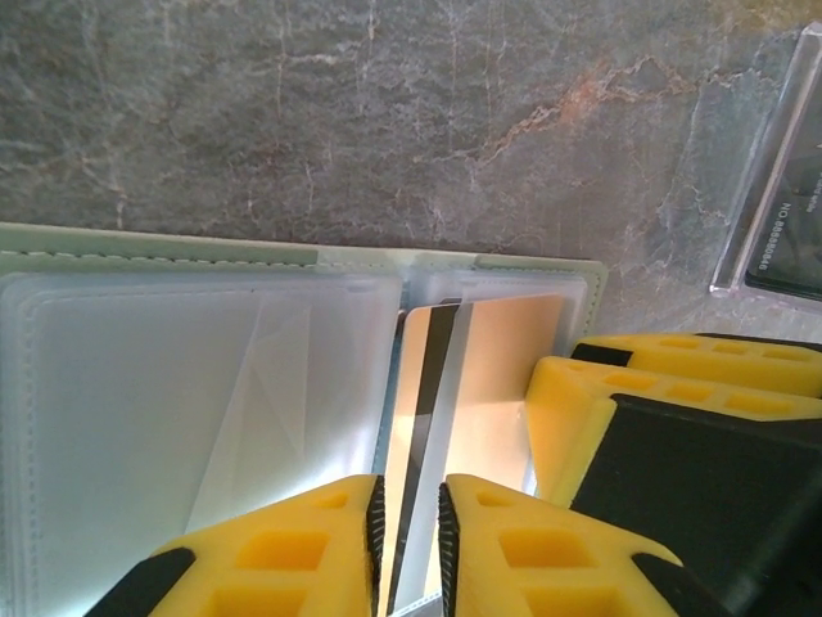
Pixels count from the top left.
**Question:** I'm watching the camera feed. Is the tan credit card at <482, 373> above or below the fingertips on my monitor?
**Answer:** The tan credit card at <482, 373> appears above the fingertips in the shot.

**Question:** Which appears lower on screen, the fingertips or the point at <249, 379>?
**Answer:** In the picture, the fingertips appear lower than the point at <249, 379>.

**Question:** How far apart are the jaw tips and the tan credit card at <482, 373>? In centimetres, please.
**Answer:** Something like 4.1 centimetres.

